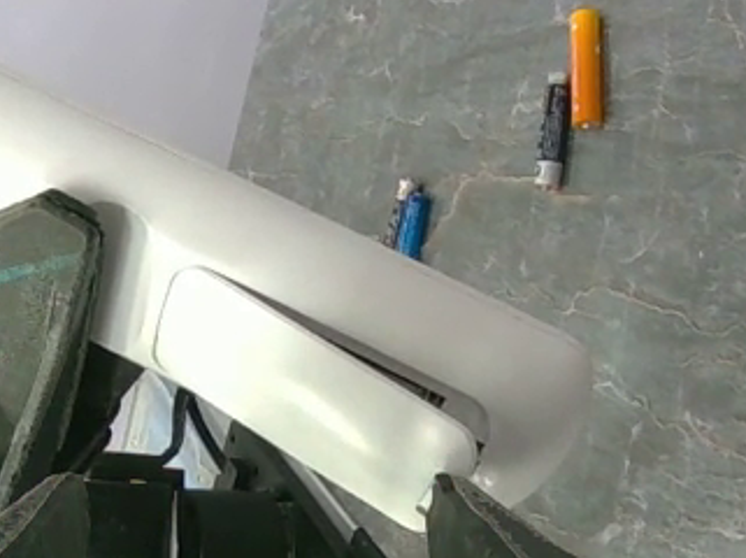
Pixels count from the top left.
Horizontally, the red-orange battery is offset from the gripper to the right.
